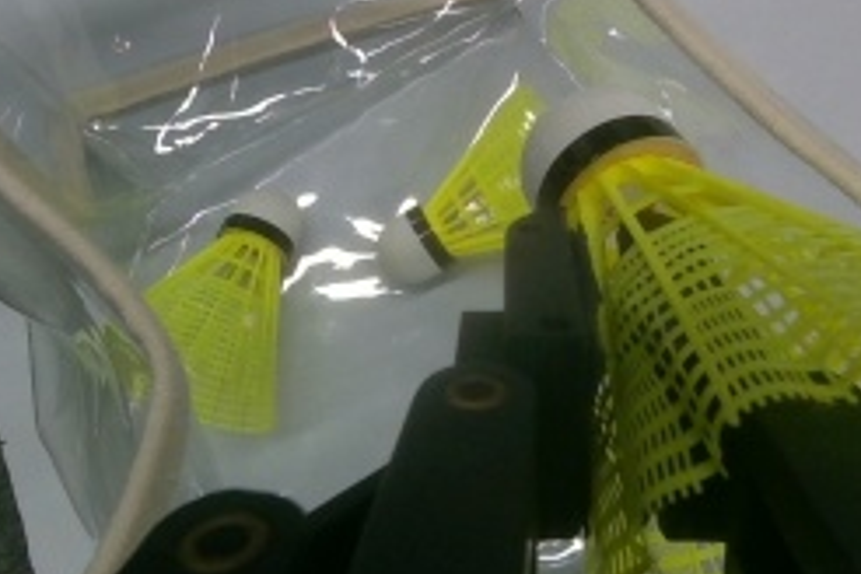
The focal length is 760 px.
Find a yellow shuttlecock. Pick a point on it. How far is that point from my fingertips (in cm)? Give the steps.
Where the fingertips would meet: at (583, 278), depth ≈ 11.4 cm
Yellow shuttlecock: at (215, 302), depth ≈ 24.6 cm
Ahead = object depth − fingertip depth = 24.6 − 11.4 = 13.2 cm
Right of the fingertips ≈ -10.8 cm
Down from the fingertips ≈ 1.7 cm
Distance = √(ahead² + right² + down²) = √(13.2² + (-10.8)² + 1.7²) = 17.1 cm
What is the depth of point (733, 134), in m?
0.346
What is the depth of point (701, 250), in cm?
9.4
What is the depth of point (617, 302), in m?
0.095
